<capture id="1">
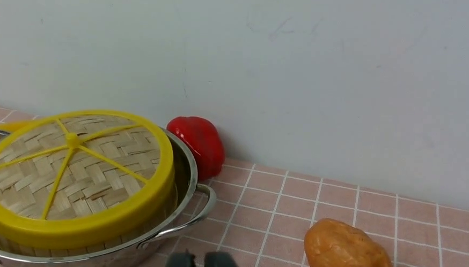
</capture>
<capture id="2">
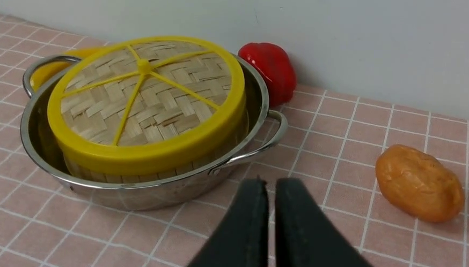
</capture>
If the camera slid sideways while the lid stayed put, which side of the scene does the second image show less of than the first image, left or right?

Right

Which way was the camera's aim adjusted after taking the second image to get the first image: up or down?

Up

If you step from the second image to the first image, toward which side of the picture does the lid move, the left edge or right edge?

Left edge

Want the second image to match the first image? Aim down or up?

Up

